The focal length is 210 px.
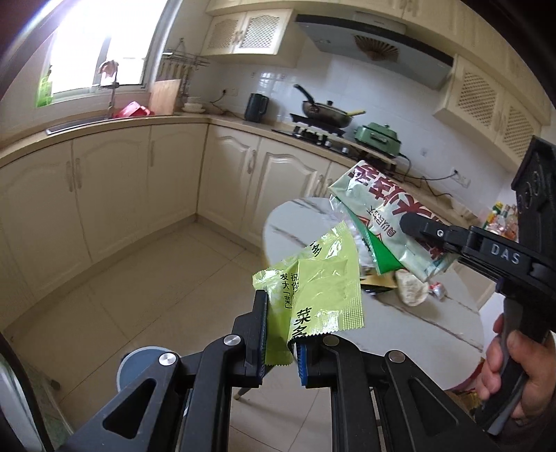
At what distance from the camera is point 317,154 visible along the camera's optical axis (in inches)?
43.24

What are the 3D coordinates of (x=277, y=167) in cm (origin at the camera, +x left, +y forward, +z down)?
(2.2, 123.1, -43.5)

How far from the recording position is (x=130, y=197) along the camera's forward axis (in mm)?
1033

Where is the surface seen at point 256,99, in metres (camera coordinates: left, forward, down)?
(0.192, 1.512, -1.138)

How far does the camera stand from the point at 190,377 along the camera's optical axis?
64 mm

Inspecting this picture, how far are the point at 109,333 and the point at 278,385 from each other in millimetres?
841

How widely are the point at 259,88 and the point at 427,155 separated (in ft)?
4.822

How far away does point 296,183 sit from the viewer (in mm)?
1222

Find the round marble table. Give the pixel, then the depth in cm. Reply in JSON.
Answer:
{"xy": [434, 322], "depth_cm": 36.9}

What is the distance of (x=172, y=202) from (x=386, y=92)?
5.639 feet

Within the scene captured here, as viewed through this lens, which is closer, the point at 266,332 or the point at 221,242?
the point at 266,332

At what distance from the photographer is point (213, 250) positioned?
153.5cm

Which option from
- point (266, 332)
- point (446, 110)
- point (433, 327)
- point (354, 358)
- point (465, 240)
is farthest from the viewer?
point (446, 110)

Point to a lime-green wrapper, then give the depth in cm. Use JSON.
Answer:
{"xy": [313, 292], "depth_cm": 9.6}

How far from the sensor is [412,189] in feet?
3.629

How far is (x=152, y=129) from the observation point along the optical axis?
0.928 metres

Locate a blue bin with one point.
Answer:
(142, 365)

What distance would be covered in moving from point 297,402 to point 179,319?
0.693 m

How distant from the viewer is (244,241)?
62.63 inches

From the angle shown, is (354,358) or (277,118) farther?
(277,118)
